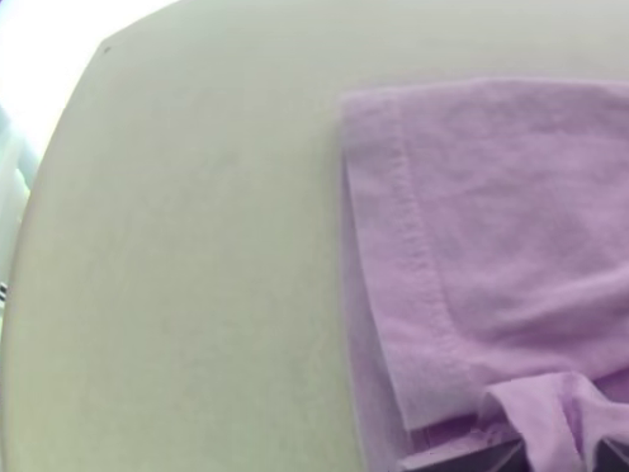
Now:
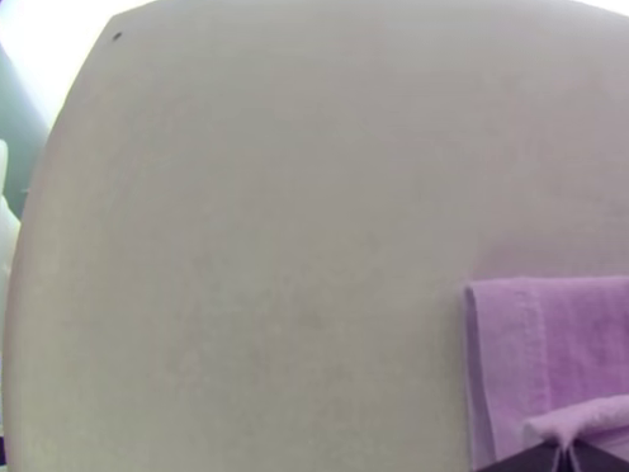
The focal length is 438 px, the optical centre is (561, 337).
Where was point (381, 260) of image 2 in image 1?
[283, 112]
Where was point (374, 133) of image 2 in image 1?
[287, 45]
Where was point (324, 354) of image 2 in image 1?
[232, 181]
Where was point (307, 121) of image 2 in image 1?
[240, 51]
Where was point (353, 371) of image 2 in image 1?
[252, 187]
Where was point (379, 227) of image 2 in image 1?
[284, 94]
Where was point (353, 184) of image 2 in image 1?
[268, 75]
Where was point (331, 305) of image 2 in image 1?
[243, 148]
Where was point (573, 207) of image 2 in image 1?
[445, 53]
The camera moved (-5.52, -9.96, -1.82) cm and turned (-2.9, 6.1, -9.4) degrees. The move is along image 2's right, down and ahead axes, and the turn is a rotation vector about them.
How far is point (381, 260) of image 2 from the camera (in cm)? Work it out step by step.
In image 1: (283, 112)
Lens distortion: too large to triangulate
Estimated depth ≈ 14.7 cm
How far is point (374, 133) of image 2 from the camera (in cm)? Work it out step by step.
In image 1: (287, 45)
Lens distortion: too large to triangulate
Estimated depth ≈ 15.1 cm
